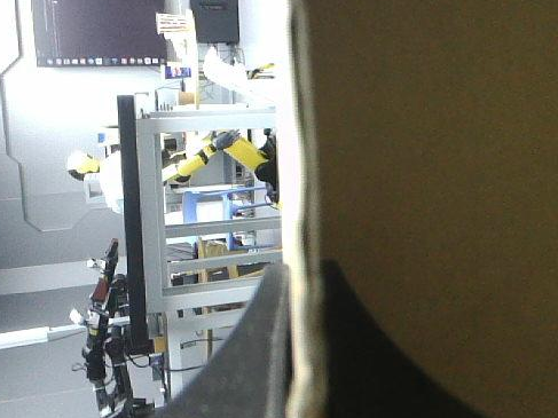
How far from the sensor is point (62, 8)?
4.376 m

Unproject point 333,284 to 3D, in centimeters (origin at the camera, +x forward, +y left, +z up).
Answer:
(10.4, -1.0, -1.4)

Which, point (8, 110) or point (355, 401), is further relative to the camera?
point (8, 110)

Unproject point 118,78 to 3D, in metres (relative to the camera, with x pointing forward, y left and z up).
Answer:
(4.645, 1.320, 1.079)

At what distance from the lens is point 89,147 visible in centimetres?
475.1

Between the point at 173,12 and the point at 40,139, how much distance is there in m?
1.502

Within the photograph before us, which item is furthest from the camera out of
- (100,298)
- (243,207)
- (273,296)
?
(243,207)

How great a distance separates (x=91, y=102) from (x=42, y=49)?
1.749 feet

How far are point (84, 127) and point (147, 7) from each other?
111.6 cm

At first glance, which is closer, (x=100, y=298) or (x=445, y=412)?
(x=445, y=412)

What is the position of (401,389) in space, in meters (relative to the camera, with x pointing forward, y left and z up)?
(0.073, -0.015, -0.022)

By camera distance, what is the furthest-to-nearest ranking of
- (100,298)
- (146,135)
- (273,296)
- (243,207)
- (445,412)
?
1. (243,207)
2. (100,298)
3. (146,135)
4. (273,296)
5. (445,412)

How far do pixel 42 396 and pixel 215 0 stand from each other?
316.0cm

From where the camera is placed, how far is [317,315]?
0.097 meters

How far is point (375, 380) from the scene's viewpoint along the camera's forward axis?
0.249 feet

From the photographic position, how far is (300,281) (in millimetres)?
107

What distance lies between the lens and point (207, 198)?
4528 mm

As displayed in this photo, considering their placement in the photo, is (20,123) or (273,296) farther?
(20,123)

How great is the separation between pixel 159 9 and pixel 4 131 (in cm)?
158.8

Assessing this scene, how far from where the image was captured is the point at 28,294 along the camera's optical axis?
4.921 metres

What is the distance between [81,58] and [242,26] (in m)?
1.310

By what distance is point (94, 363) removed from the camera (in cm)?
326.6

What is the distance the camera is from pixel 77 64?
4.553m
